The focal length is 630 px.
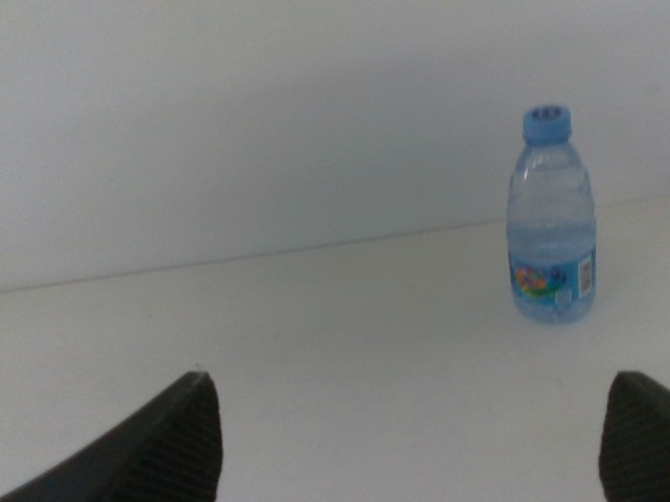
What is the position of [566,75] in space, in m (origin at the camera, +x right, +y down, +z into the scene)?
(0.204, -0.155, 0.549)

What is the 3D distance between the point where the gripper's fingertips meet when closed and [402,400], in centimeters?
34.8

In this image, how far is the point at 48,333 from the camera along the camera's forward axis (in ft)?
2.092

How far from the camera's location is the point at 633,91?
0.551 m

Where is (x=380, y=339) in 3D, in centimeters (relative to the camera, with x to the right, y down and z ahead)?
(3.8, 7.3, 52.0)

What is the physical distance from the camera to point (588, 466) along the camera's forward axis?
376mm

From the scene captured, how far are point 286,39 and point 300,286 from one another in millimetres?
226

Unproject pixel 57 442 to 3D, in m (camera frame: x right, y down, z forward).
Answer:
(-0.213, 0.148, 0.500)

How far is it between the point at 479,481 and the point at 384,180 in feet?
1.052

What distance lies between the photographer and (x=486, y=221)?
63.9cm

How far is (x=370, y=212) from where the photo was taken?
644mm

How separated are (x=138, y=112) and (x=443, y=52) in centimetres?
28.5

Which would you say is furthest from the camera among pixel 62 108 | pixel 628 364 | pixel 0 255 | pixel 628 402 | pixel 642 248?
pixel 0 255

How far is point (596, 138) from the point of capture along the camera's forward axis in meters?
0.579

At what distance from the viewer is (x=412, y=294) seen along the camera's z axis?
0.560 metres

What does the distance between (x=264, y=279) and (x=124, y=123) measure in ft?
0.649

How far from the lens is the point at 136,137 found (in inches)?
24.28

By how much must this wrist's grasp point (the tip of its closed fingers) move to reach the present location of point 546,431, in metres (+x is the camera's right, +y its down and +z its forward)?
(0.124, 0.085, 0.287)

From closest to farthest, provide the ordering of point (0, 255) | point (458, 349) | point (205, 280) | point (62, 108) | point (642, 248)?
point (458, 349) < point (642, 248) < point (62, 108) < point (205, 280) < point (0, 255)

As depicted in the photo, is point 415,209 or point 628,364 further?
point 415,209

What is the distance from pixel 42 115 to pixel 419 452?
0.463m

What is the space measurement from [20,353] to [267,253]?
25.3cm

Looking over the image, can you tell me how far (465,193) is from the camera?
62.3 cm

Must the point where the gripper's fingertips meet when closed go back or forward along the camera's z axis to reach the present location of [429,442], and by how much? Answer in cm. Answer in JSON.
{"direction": "forward", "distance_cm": 30.1}

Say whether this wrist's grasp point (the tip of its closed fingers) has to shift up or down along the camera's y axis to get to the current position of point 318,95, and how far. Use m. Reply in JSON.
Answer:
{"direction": "up", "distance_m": 0.175}

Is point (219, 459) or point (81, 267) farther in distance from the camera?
point (81, 267)

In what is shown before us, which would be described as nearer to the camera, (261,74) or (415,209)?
(261,74)
